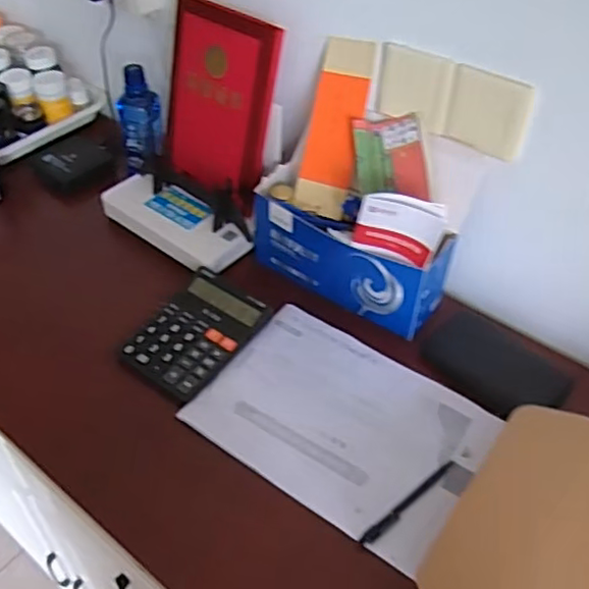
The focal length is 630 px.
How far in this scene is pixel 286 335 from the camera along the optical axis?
0.775 meters

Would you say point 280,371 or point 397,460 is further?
point 280,371

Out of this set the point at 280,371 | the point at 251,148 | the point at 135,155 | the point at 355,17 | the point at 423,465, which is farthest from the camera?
the point at 355,17

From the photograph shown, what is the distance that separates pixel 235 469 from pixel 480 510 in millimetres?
244

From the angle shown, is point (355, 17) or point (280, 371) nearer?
point (280, 371)

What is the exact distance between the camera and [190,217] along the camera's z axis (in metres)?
0.878

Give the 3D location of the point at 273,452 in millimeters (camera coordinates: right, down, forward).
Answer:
(-22, 166, 663)

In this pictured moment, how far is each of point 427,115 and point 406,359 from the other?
0.940 ft

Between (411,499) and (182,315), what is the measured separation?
34.3 cm

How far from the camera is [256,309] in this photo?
30.57 inches

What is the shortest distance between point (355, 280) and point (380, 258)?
5.9 cm

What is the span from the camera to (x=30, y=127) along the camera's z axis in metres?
1.017

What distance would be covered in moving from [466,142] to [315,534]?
445 millimetres

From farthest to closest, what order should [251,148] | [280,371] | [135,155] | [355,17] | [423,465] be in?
[355,17], [135,155], [251,148], [280,371], [423,465]

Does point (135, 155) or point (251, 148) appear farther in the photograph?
point (135, 155)

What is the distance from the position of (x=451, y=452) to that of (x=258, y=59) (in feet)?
1.670

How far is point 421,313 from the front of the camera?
0.751 metres

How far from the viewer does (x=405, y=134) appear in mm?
744

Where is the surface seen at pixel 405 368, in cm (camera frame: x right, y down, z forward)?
(13.0, 8.7, 74.9)

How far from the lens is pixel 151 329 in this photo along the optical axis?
0.765 metres

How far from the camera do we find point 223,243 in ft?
2.781

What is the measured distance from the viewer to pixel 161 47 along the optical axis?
946 millimetres

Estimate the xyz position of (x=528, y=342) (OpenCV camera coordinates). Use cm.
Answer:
(28.5, 5.9, 78.4)
